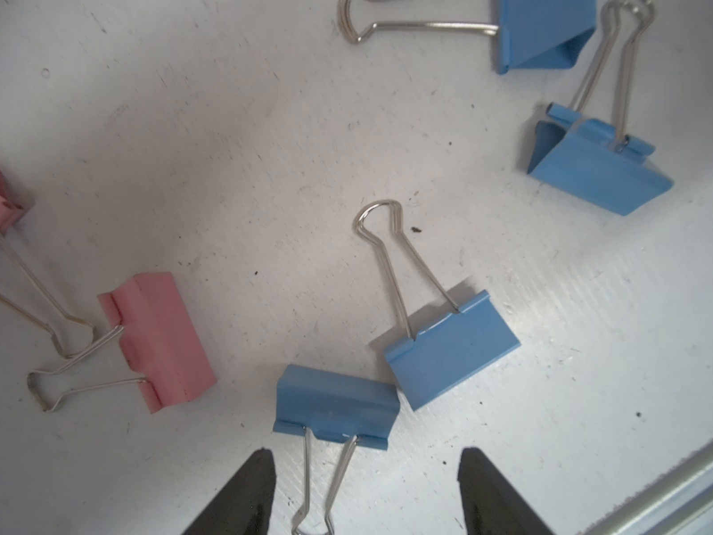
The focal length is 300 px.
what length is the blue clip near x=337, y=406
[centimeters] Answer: approximately 5.0 centimeters
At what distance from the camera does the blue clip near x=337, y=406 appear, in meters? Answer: approximately 0.124 meters
